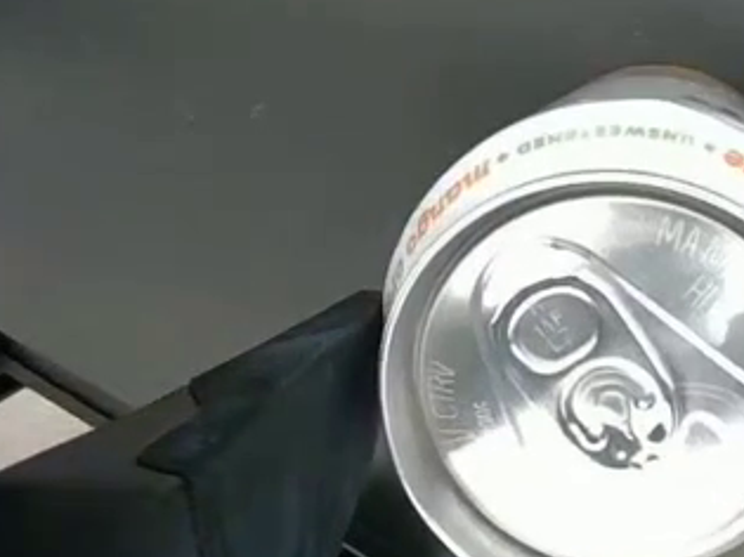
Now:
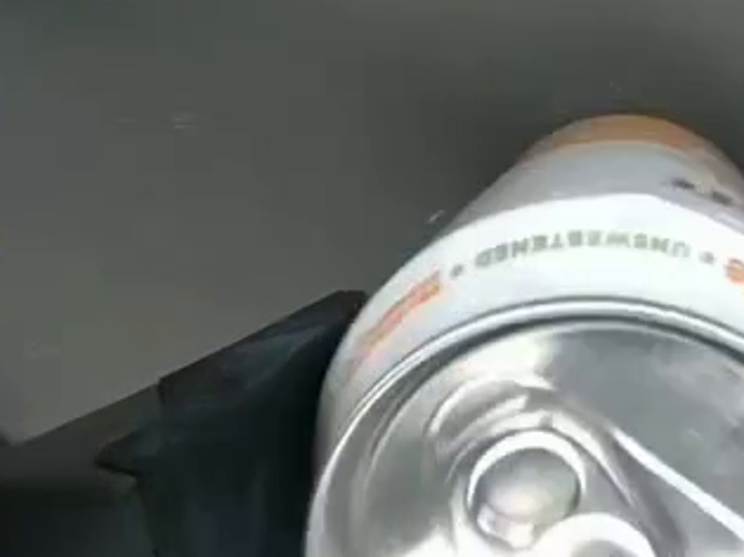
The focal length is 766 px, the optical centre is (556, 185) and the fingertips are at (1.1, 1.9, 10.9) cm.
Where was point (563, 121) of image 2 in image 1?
[595, 73]
